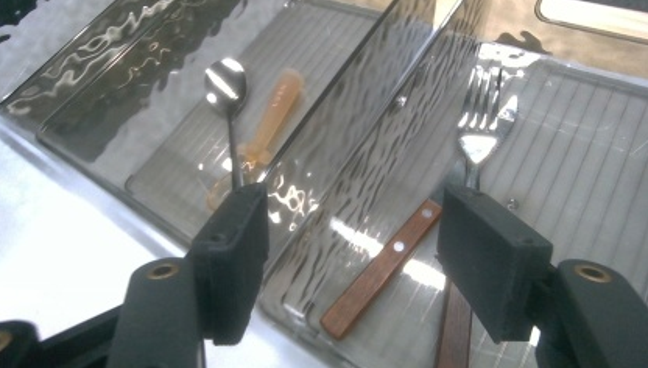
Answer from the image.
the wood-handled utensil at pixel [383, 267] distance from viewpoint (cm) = 19.6
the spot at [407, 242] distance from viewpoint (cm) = 20.0
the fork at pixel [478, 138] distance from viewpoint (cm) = 23.7
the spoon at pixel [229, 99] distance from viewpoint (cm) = 27.6
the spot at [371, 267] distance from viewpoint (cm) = 19.7
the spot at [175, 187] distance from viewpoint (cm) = 26.1
